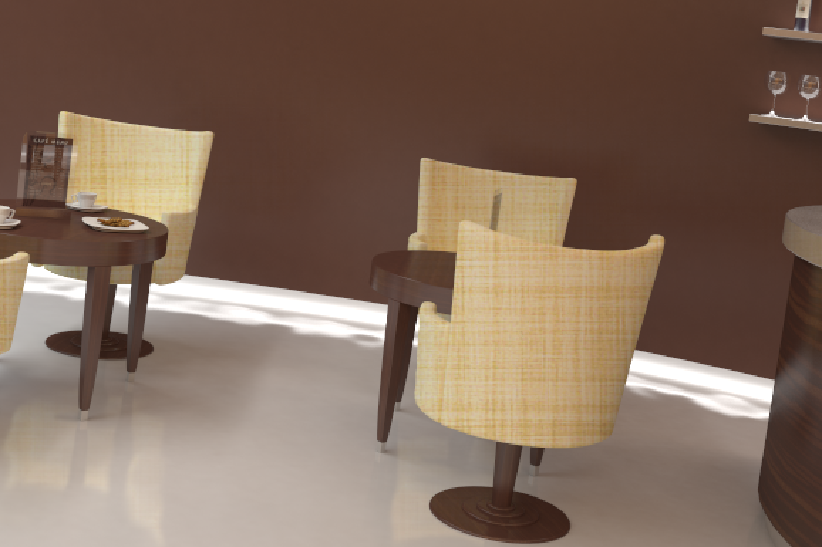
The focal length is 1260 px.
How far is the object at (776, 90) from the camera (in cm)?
617.8
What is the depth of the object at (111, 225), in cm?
488.2
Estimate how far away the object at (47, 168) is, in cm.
488.8
